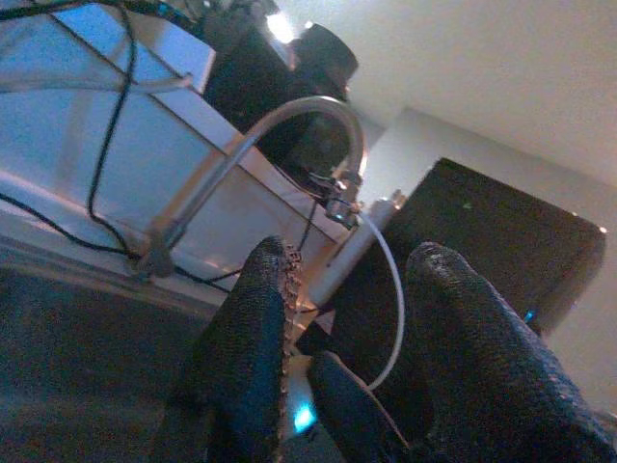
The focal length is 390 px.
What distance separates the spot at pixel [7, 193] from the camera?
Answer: The spot at pixel [7, 193] sits about 40.3 centimeters away.
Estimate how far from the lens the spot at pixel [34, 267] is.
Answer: About 37.9 centimeters from the camera.
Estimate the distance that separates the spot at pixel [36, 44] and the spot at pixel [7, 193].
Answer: Roughly 15.7 centimeters.
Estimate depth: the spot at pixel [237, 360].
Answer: Its depth is about 6.1 centimeters.
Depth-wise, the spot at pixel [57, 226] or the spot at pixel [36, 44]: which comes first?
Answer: It's the spot at pixel [36, 44].
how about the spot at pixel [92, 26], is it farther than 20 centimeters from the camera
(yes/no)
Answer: yes
